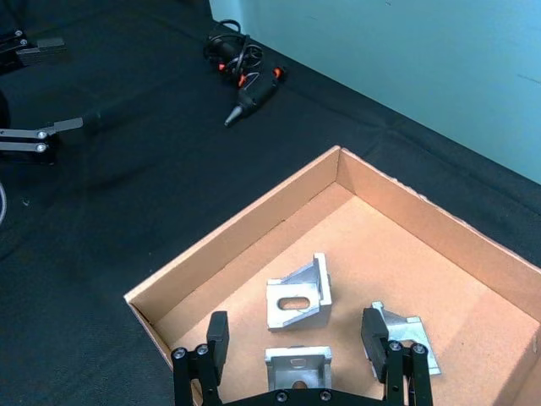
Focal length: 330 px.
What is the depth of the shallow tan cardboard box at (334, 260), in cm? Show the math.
Physical size ~ 17.0 cm
Edges: (332, 373), (337, 147)
Size in pixels = sqrt((337 - 332)**2 + (373 - 147)**2) = 226 px
Depth = focal length * physical size / size in pixels = 330 * 17.0 / 226 = 24.8 cm
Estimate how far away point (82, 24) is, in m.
0.556
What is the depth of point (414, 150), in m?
0.328
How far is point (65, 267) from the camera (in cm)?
26.4
